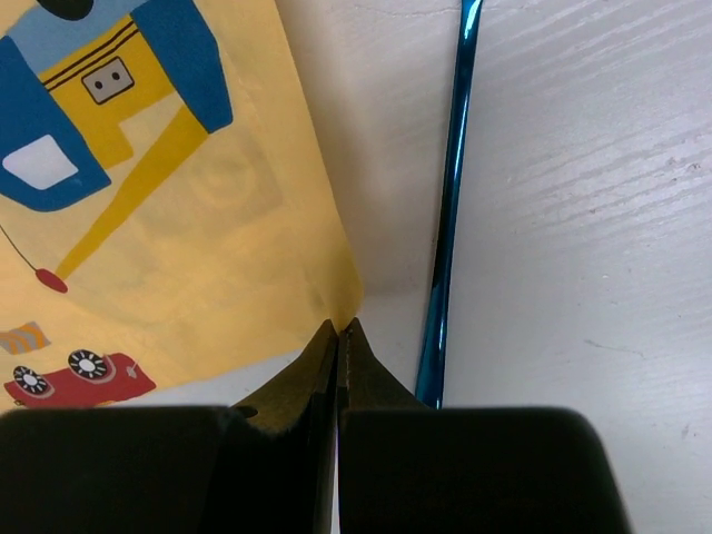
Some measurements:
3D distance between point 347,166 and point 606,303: 9.6 centimetres
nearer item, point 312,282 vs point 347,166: point 347,166
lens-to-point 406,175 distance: 13.4 centimetres
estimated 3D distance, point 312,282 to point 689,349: 13.2 centimetres
